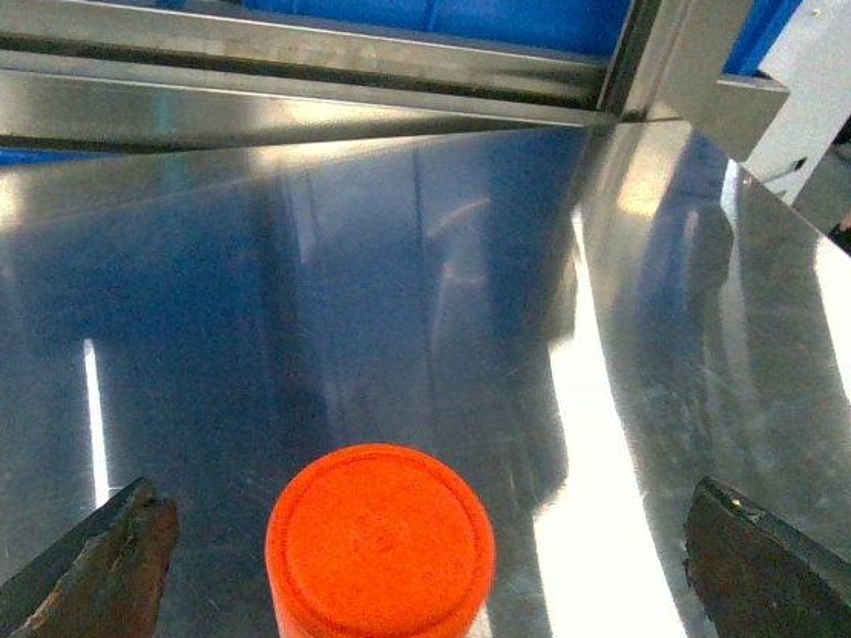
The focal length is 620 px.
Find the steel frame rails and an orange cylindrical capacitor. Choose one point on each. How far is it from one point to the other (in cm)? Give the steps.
Steel frame rails: pixel (253, 74), depth ≈ 42.5 cm
Orange cylindrical capacitor: pixel (381, 574), depth ≈ 11.7 cm
Gap across the image ≈ 25.5 cm
Depth gap = 42.5 − 11.7 = 30.8 cm
Distance = √(gap across the image² + depth gap²) = √(25.5² + 30.8²) = 40.0 cm
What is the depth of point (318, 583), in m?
0.116
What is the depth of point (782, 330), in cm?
32.0
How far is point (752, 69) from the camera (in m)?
0.553
